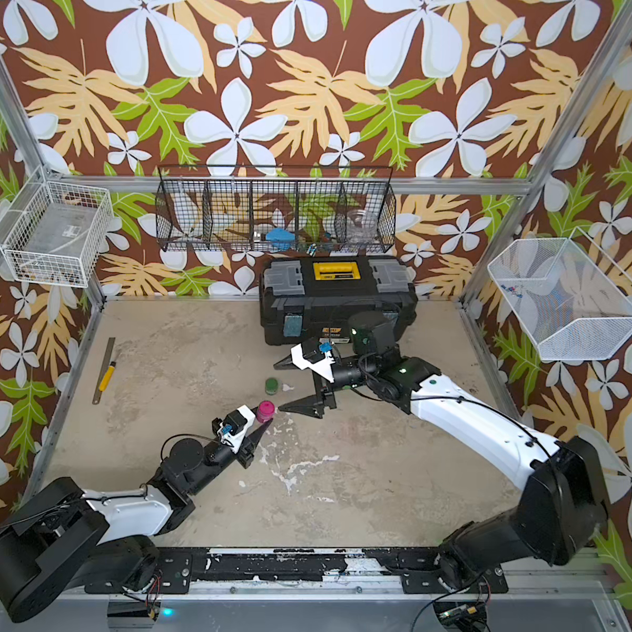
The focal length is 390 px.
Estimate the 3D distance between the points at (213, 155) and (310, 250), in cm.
32.3
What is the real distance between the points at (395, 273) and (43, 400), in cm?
98.1
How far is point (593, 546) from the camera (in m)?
0.80
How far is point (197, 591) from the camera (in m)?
0.75
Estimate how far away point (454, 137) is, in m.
0.88
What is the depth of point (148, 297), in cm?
127.9
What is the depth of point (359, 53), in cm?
75.3
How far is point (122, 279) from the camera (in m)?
1.22
